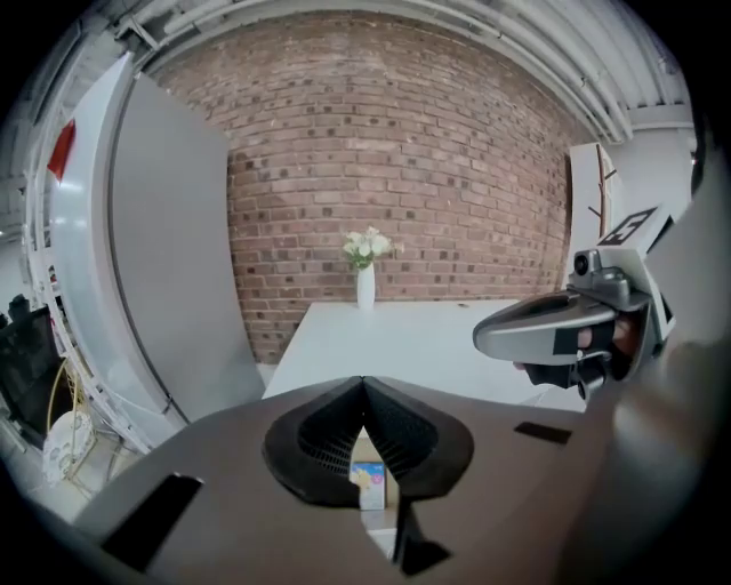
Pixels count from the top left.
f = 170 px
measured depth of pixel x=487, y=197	707 millimeters.
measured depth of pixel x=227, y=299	608 millimeters.
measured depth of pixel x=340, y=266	756 millimeters.
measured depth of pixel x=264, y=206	636 millimeters.
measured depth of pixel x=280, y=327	823 millimeters.
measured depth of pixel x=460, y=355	461 millimeters.
